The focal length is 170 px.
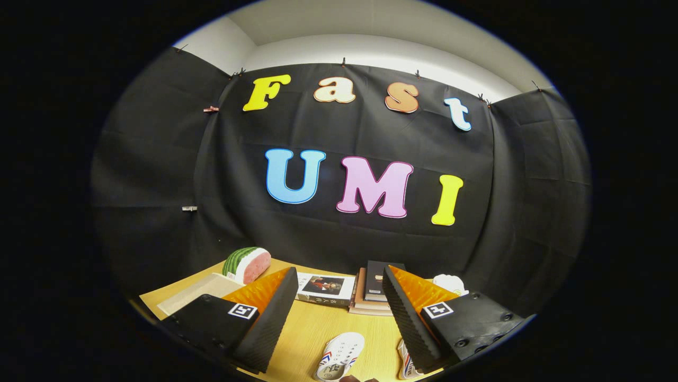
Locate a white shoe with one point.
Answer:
(339, 356)

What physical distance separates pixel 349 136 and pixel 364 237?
2.037 feet

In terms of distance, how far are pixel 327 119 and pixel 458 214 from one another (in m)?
0.967

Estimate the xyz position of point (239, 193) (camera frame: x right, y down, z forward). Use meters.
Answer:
(-0.617, -0.027, 0.895)

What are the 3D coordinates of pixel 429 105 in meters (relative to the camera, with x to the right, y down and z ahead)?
(0.518, -0.647, 0.826)

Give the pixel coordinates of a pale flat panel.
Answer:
[197,291]

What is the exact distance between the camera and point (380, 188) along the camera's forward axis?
2.880 ft

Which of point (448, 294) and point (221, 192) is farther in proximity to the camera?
point (221, 192)

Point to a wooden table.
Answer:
(312,331)

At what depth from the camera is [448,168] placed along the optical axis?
2.749ft

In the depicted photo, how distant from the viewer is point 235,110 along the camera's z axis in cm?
88.5

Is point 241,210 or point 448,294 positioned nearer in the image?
point 448,294

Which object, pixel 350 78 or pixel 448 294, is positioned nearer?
pixel 448 294

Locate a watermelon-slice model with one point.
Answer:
(247,263)

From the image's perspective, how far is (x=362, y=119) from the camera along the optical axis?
0.863 m

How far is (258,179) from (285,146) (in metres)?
0.274

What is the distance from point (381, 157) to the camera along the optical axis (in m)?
0.868

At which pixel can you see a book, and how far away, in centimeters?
(326, 288), 55.7 centimeters

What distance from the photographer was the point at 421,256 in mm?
881

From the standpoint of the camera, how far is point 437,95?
2.678 feet

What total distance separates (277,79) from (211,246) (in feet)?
4.552

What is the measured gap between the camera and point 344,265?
3.003ft
